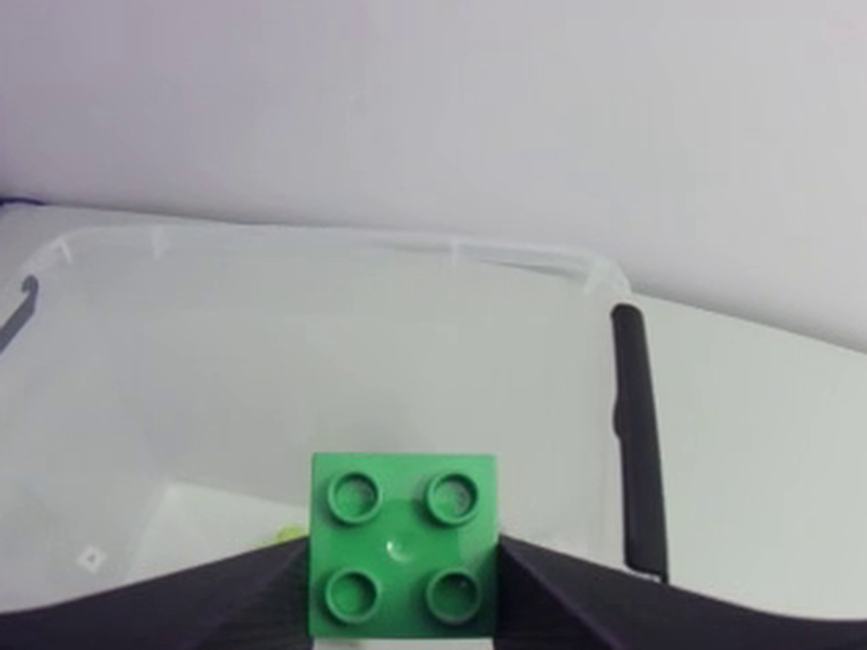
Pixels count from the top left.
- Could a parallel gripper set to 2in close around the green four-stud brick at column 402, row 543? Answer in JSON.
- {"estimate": true}
